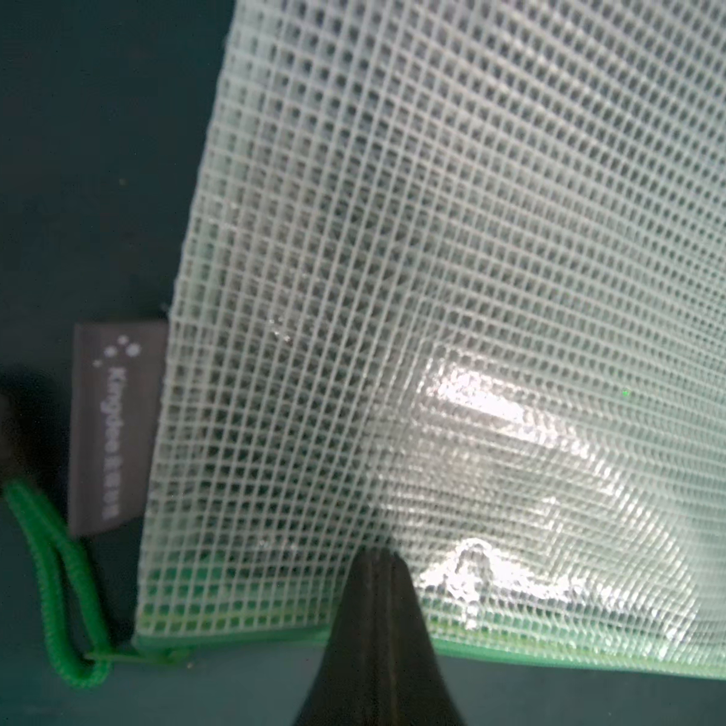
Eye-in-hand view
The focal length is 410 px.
Work out how long the grey tag is. Use inches. Answer in JSON.
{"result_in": 1.4}
